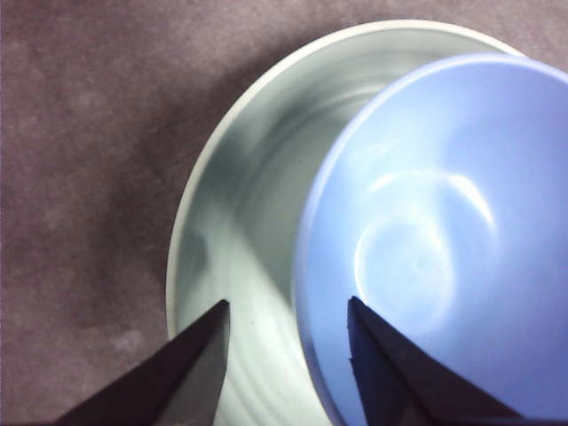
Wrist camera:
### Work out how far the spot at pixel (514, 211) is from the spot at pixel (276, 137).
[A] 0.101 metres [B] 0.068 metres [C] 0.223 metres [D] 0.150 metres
[A] 0.101 metres

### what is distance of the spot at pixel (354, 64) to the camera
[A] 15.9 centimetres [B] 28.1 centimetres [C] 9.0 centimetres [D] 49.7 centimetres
[A] 15.9 centimetres

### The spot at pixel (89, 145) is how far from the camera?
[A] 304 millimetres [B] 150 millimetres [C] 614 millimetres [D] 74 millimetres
[B] 150 millimetres

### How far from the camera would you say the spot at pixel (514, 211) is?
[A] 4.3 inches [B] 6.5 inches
[B] 6.5 inches

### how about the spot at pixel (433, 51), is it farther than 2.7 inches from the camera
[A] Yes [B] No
[A] Yes

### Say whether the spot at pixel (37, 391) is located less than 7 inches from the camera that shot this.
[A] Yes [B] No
[A] Yes

